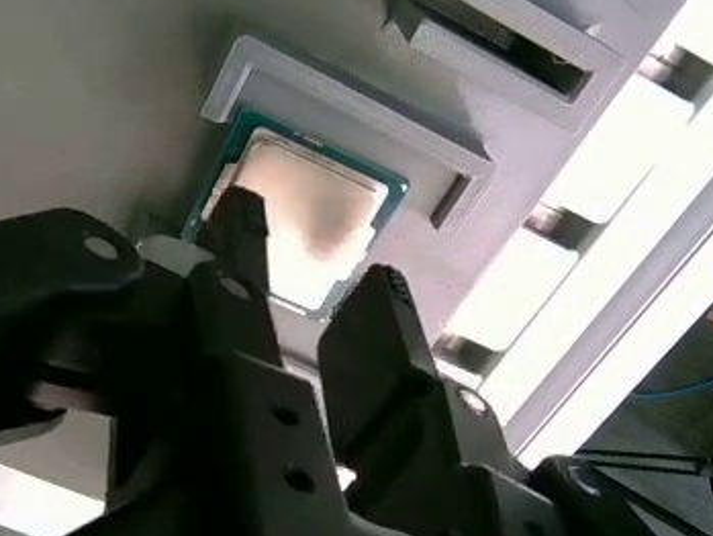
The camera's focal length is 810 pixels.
**Question:** Distance of the point at (x=90, y=428) from the lens? Answer in a sentence.
**Answer:** Its depth is about 20 centimetres.

**Question:** Distance of the point at (x=532, y=27) from the lens? Answer in a sentence.
**Answer:** Its depth is about 14 centimetres.

**Question:** Distance of the point at (x=605, y=281) from the lens? Answer in a sentence.
**Answer:** Its depth is about 20 centimetres.

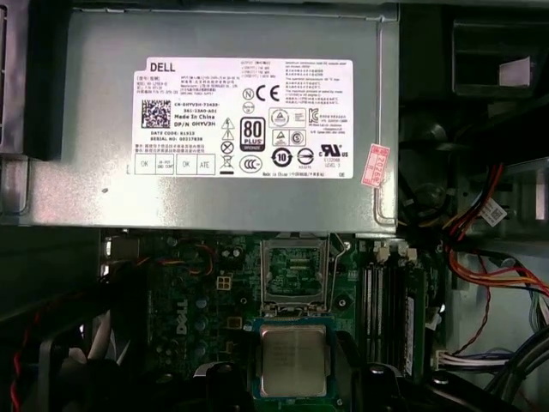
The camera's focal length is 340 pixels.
**Question:** Distance of the point at (x=131, y=108) from the lens? Answer in a sentence.
**Answer:** Its depth is about 12 centimetres.

**Question:** Distance of the point at (x=210, y=213) from the lens? Answer in a sentence.
**Answer:** Its depth is about 12 centimetres.

**Question:** Distance of the point at (x=45, y=139) from the lens? Answer in a sentence.
**Answer:** Its depth is about 12 centimetres.

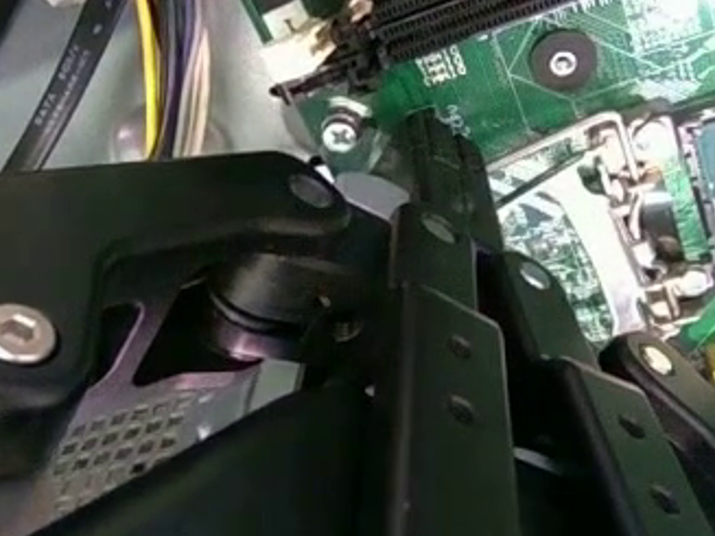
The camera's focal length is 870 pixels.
**Question:** Distance of the point at (x=379, y=397) from the lens? Answer in a sentence.
**Answer:** Its depth is about 9 centimetres.

**Question:** Distance of the point at (x=514, y=311) from the lens? Answer in a sentence.
**Answer:** Its depth is about 12 centimetres.

**Question:** Distance of the point at (x=259, y=33) from the lens? Answer in a sentence.
**Answer:** Its depth is about 15 centimetres.

